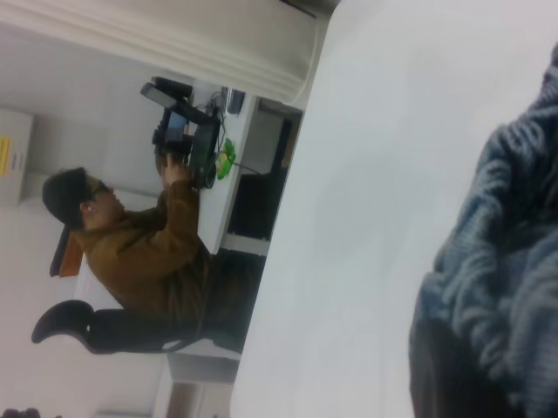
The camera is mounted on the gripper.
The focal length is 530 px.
Input: How far from the surface at (234, 151) is the surface at (344, 309)?
Output: 1.30 m.
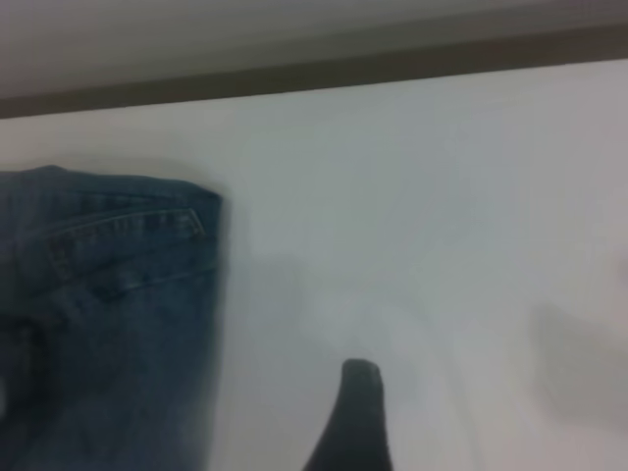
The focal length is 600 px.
Input: How far from the surface at (548, 356) is the surface at (90, 184)?
Output: 0.39 m.
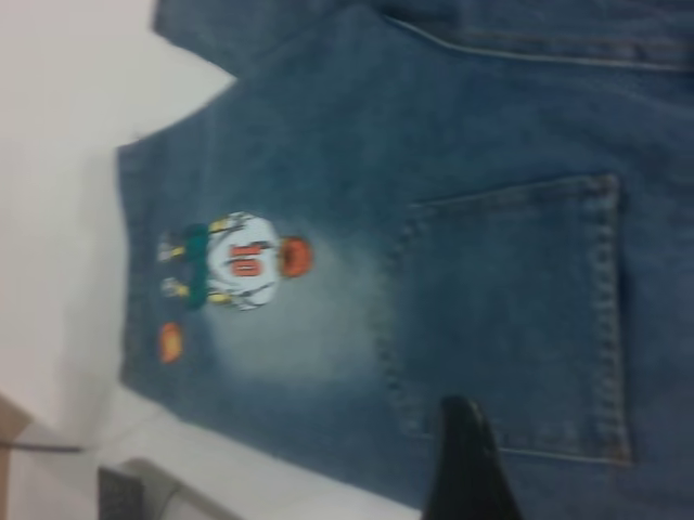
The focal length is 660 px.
Input: How far from the surface at (105, 81) is the surface at (513, 101)?
Output: 0.41 m.
